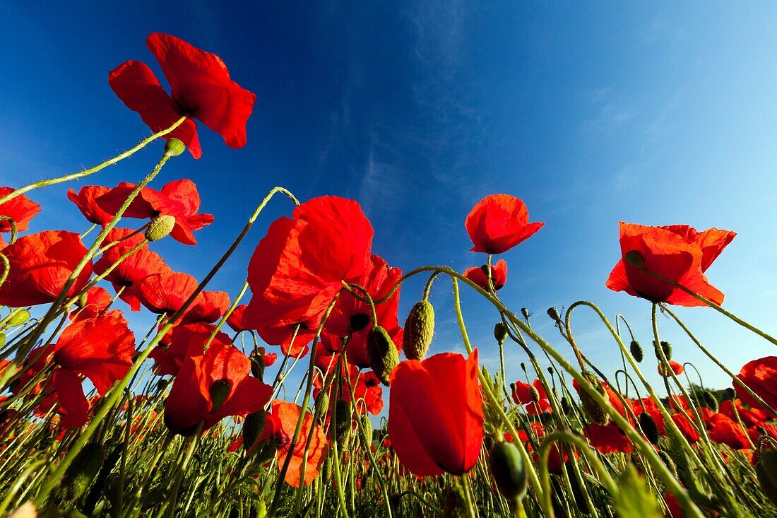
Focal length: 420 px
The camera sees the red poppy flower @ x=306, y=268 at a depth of 20 cm.
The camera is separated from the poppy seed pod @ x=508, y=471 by 12 cm.
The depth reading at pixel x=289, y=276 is 19 cm.
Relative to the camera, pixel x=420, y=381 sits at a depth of 16 cm.
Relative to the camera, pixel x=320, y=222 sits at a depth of 20 cm.
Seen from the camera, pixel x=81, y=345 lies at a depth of 27 cm.
